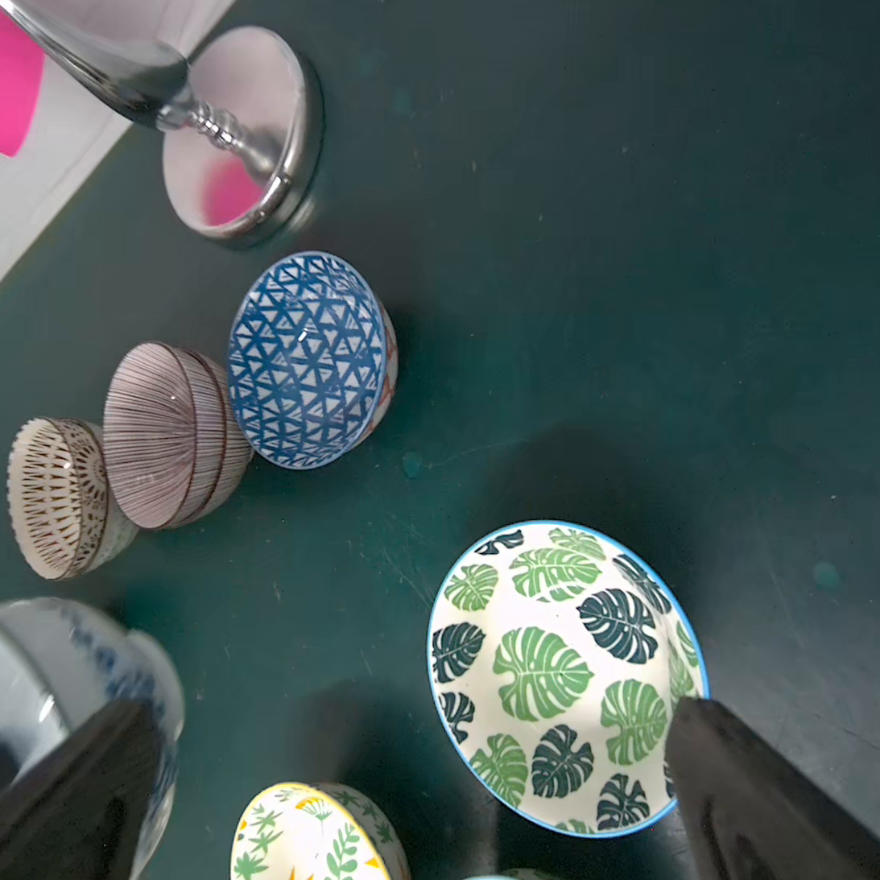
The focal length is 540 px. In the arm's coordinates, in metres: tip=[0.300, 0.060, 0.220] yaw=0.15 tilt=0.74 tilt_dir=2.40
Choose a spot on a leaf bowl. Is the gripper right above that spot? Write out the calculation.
Leaf bowl: pixel (555, 672)
Spot straight below the gripper: (592, 577)
Gap right in the image ≈ -0.020 m
Gap up in the image ≈ -0.047 m
Image right, in the arm's axes = (cos(yaw), sin(yaw)) = (cos(0.15), sin(0.15)) = (0.989, 0.149)
Image up, in the arm's axes = (-sin(yaw), cos(yaw)) = (-0.149, 0.989)
Move = gap right × image right + gap up × image up = -0.020 × (0.989, 0.149) + (-0.047) × (-0.149, 0.989) = (-0.013, -0.049) m
Target = tip + move = (0.300, 0.060) + (-0.013, -0.049) = (0.287, 0.011) m
Distance to move = √((-0.013)² + (-0.049)²) = 0.051 m
Lined up (within 0.02 m)? 0.051 ≥ 0.02, so no
